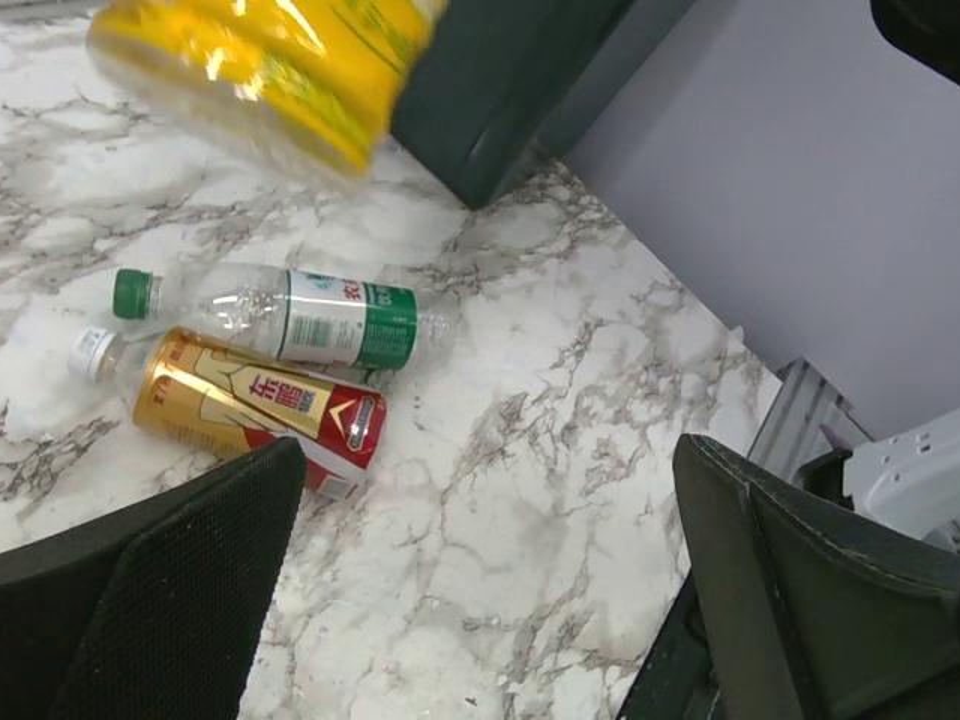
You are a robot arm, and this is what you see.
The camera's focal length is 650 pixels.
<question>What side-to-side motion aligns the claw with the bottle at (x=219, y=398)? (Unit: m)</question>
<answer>left: 0.166</answer>
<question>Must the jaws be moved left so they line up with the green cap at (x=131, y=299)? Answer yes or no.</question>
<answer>Yes</answer>
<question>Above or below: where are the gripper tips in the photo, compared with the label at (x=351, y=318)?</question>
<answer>Below</answer>
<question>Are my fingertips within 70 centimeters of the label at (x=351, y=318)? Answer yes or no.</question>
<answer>Yes</answer>
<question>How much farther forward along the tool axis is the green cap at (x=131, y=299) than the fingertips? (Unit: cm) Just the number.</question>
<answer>21.2</answer>
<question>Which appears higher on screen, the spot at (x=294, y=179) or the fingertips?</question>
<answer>The spot at (x=294, y=179)</answer>
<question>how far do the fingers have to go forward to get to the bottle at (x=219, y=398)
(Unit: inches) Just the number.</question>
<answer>5.8</answer>
